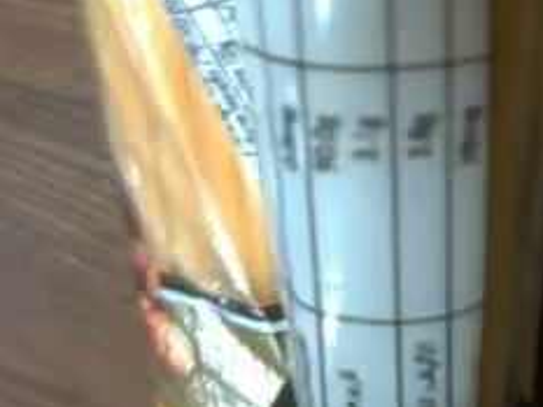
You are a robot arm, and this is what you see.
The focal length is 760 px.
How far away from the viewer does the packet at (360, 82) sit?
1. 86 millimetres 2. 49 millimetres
2
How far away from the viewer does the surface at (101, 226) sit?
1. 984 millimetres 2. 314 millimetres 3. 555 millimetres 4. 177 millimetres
4
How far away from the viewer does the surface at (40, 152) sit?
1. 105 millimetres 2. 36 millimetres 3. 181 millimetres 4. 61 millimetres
3
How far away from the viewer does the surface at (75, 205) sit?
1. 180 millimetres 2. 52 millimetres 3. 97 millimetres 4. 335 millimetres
1
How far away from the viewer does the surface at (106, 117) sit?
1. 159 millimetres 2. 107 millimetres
1
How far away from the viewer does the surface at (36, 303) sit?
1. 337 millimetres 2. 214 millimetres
2
